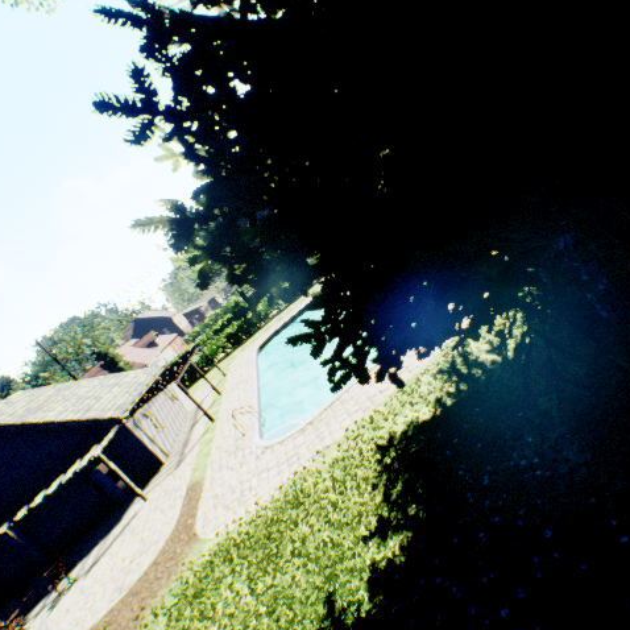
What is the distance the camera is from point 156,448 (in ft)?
75.7

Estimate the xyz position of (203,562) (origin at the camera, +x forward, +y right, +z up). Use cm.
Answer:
(1162, -291, -656)

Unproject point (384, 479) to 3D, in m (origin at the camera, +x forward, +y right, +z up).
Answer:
(8.98, 1.50, -3.48)

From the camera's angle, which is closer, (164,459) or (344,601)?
(344,601)

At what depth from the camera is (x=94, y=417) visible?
857 inches

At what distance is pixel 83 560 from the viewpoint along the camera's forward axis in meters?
18.9

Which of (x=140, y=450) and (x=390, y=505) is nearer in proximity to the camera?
(x=390, y=505)

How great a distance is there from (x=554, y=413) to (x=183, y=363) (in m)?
24.6

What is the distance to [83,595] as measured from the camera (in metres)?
15.7

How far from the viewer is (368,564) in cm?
739

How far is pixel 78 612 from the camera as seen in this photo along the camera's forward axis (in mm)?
14723

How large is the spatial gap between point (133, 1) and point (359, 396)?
10.9m

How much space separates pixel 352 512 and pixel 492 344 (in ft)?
17.1

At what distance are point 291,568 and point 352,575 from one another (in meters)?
1.89

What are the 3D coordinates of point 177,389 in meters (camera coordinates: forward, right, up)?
(31.88, -9.98, -5.45)

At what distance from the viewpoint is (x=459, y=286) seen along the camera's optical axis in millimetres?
4790

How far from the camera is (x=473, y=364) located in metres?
10.1

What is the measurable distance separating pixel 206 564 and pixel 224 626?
107 inches

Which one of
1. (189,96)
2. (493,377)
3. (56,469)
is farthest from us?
(56,469)

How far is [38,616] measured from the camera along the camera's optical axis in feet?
55.9

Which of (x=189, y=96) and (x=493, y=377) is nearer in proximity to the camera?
(x=189, y=96)

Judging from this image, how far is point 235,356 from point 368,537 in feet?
101

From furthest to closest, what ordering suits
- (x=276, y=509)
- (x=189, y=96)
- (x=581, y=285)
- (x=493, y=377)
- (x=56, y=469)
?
(x=56, y=469), (x=276, y=509), (x=493, y=377), (x=581, y=285), (x=189, y=96)
